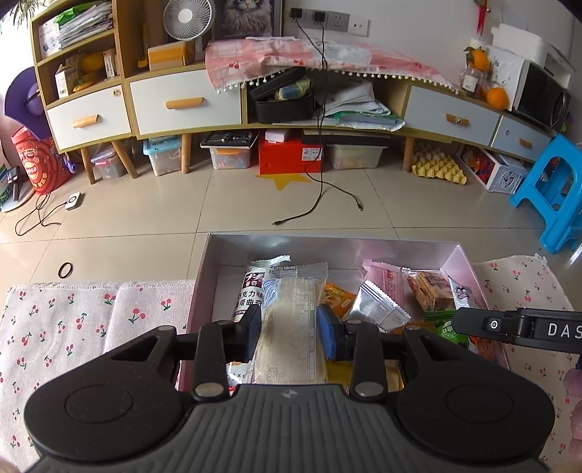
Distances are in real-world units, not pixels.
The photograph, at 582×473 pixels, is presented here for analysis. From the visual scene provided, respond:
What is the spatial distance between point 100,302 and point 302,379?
8.44 inches

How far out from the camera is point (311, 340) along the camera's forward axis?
13.7 cm

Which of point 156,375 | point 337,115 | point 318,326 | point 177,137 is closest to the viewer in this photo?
point 156,375

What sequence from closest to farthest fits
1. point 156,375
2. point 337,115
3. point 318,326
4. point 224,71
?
point 156,375, point 318,326, point 224,71, point 337,115

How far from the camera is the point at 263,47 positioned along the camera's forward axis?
653 mm

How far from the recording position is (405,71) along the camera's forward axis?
2.249 ft

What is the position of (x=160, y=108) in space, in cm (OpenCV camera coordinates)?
(-40.4, -43.7, 70.7)

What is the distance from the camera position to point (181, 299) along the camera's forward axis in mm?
229

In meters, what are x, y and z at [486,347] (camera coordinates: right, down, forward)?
(0.168, 0.085, 0.173)

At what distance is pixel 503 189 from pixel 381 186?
72.1 cm

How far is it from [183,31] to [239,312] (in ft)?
2.98

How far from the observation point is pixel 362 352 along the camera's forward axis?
0.08 m

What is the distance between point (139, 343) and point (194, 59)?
0.90 meters

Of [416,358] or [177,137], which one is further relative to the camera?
[177,137]

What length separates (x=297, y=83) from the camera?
0.69 metres

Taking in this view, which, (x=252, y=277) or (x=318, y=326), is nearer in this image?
(x=318, y=326)

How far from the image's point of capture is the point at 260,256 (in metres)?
0.24

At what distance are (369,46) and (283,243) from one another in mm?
999

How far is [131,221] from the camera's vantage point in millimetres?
771

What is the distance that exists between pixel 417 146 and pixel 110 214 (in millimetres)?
1295

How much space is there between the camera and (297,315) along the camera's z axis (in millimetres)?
144

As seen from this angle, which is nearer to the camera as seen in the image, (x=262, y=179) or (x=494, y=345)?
(x=494, y=345)

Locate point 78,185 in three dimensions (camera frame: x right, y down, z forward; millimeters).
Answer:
(-911, -266, 889)
